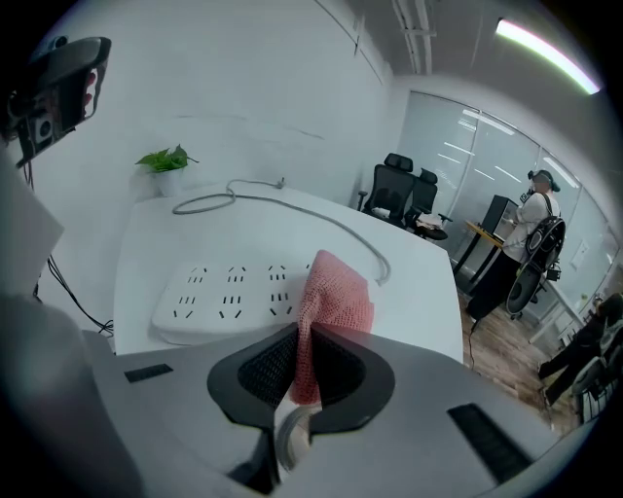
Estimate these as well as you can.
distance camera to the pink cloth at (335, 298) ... 11.4 cm
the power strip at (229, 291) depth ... 12.6 cm
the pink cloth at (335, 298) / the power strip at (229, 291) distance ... 9.7 cm
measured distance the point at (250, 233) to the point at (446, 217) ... 254.7 cm
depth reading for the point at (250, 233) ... 26.9 cm
